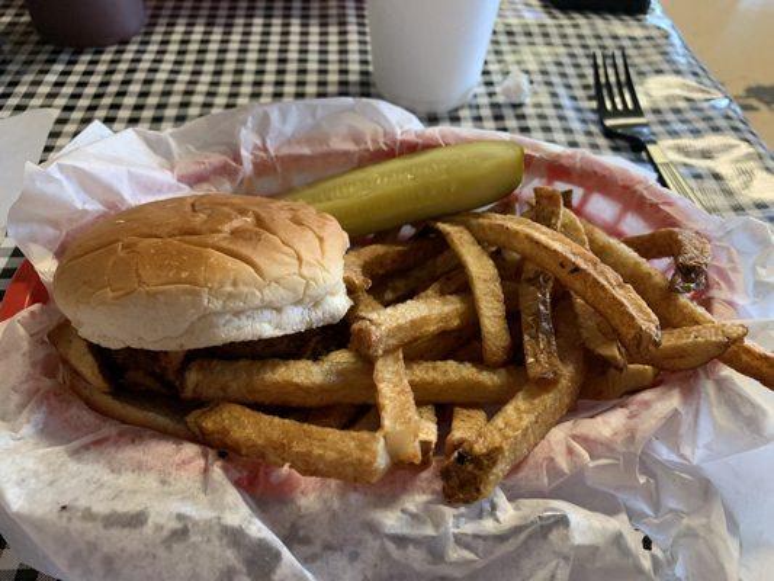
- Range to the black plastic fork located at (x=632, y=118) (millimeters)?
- 493 mm.
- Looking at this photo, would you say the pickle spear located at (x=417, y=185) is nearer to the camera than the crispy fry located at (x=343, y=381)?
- No.
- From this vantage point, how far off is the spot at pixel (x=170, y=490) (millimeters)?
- 290 mm.
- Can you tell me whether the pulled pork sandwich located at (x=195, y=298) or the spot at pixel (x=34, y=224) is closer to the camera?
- The pulled pork sandwich located at (x=195, y=298).
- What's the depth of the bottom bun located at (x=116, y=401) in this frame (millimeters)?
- 308 mm.
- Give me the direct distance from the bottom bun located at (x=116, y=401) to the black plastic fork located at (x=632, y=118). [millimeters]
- 301 mm.
